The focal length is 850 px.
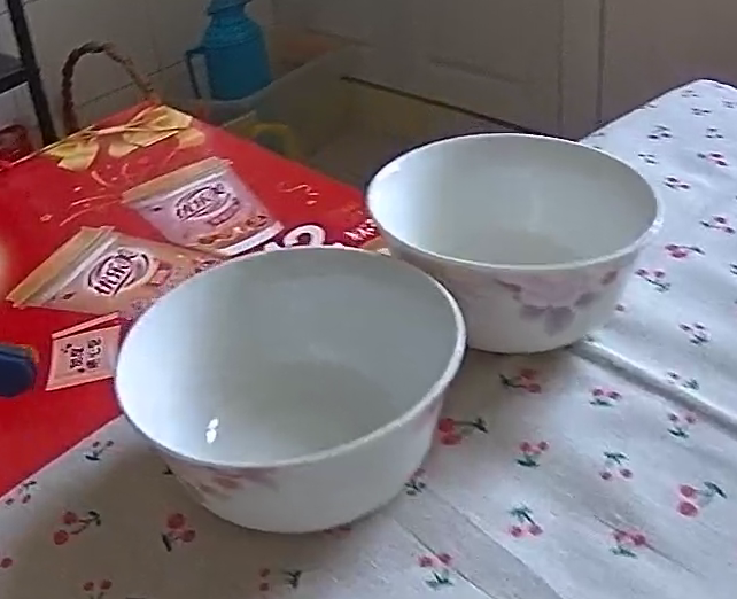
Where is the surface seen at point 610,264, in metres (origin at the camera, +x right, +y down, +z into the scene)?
(0.082, -0.013, 0.285)

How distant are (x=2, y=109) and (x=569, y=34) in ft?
3.321

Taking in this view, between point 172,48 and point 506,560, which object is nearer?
point 506,560

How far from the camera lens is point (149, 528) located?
0.903 feet

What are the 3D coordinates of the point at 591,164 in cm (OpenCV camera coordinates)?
(9.3, -5.8, 35.0)

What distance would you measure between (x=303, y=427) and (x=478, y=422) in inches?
2.45

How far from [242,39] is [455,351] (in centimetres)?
146.8

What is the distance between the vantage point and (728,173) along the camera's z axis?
43.7cm

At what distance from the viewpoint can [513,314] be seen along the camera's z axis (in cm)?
29.5

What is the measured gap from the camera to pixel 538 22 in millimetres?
1402

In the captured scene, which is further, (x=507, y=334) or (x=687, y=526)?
(x=507, y=334)

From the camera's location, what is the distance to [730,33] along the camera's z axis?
1.147 metres

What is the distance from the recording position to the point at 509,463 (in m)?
0.284

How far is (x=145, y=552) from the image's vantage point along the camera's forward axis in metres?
0.268

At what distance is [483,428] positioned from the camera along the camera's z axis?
29.8 centimetres

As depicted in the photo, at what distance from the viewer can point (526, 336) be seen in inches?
11.94

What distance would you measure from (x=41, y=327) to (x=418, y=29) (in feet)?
4.379

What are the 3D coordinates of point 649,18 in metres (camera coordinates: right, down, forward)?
(0.425, -0.450, 1.239)

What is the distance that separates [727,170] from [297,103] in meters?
1.278

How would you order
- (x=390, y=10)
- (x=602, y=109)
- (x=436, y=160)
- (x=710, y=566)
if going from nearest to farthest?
(x=710, y=566), (x=436, y=160), (x=602, y=109), (x=390, y=10)

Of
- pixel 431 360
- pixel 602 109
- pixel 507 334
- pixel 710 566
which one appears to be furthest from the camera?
pixel 602 109

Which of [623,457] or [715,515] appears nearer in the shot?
[715,515]

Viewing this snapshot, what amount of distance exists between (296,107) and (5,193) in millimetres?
1114
